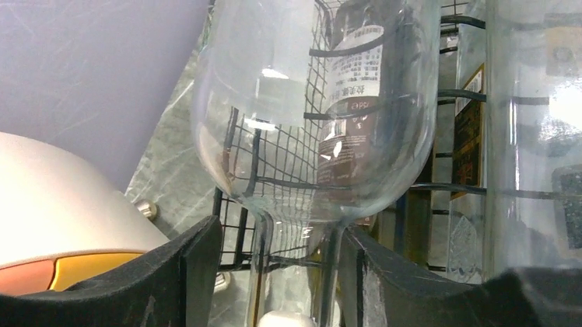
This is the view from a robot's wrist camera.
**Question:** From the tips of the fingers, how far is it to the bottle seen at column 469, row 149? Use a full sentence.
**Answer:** The gap from the gripper tips to the bottle seen at column 469, row 149 is around 12 cm.

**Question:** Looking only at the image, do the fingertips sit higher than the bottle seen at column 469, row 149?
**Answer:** No.

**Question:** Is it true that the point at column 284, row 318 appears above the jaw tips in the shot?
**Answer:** No.

